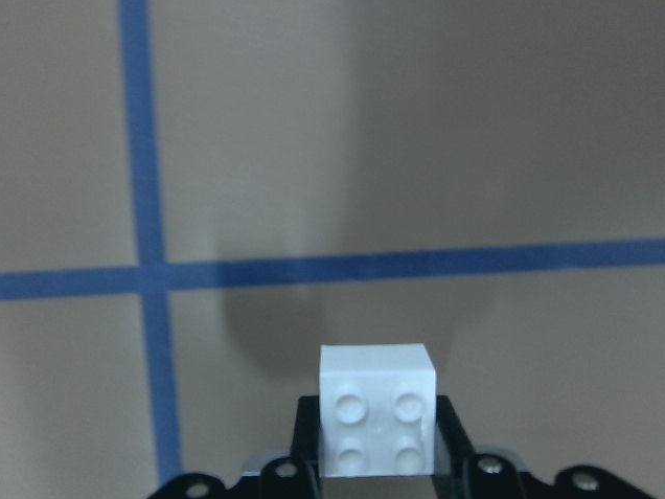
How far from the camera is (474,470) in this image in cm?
11.1

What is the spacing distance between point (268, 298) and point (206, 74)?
0.281 ft

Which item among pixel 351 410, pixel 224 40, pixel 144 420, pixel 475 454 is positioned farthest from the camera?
pixel 144 420

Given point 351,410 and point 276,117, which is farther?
point 276,117

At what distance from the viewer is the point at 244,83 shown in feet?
0.578

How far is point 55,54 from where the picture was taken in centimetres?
17.2

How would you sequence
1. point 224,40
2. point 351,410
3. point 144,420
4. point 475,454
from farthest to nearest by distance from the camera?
point 144,420, point 224,40, point 351,410, point 475,454

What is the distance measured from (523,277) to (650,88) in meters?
0.086

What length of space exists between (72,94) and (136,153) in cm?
3.0

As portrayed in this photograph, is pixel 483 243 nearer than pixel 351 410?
No

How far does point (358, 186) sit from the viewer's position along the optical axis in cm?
18.4

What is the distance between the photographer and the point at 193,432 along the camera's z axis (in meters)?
0.198

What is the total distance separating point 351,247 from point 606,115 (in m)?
0.109

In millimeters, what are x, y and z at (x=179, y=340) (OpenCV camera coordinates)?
(-60, 36, 190)

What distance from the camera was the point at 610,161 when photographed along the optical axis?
18.6 centimetres

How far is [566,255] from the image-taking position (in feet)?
0.627

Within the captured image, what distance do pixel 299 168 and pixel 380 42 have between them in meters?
0.054

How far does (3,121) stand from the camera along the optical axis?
6.88 inches

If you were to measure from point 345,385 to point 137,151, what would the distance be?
113 mm

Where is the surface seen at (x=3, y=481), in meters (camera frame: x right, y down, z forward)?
(-0.135, 0.096, 0.198)

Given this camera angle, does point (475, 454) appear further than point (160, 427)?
No

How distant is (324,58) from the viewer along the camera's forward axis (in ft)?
0.576

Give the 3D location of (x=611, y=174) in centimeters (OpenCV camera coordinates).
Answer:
(10.8, -2.9, 18.7)
